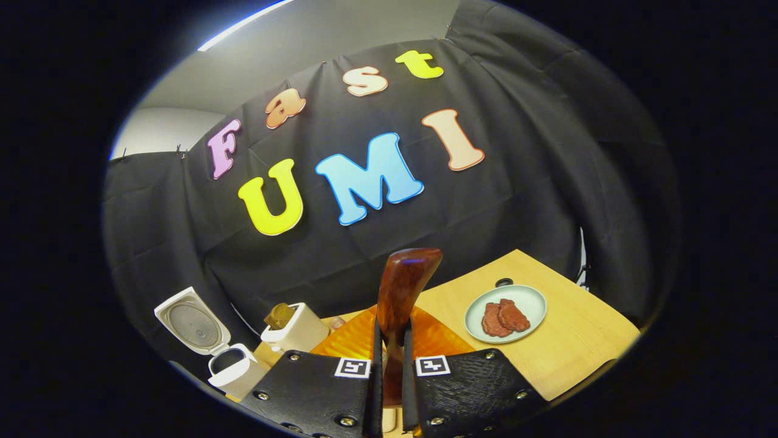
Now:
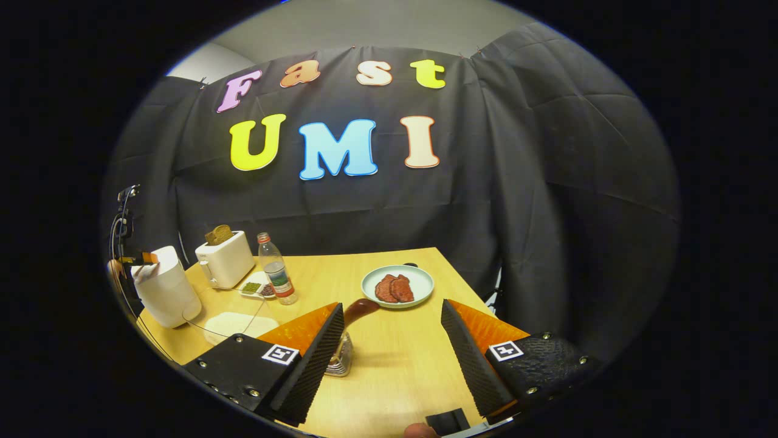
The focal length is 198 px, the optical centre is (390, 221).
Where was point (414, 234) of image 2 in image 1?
[489, 243]
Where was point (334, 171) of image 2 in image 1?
[377, 204]
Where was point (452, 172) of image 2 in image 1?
[502, 160]
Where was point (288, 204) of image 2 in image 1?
[341, 254]
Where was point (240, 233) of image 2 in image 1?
[302, 306]
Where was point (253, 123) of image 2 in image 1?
[260, 179]
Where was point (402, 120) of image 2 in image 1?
[424, 121]
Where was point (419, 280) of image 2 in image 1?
[524, 298]
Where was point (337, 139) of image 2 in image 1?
[363, 166]
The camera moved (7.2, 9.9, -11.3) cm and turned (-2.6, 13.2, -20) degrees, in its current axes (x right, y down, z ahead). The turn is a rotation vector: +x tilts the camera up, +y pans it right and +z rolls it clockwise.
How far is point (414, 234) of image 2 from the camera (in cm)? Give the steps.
Match in image 1: (489, 243)
Lens distortion: too large to triangulate
Depth by eye ≈ 91.4 cm
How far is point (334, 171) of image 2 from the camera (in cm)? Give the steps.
Match in image 1: (377, 204)
Lens distortion: too large to triangulate
Depth by eye ≈ 83.3 cm
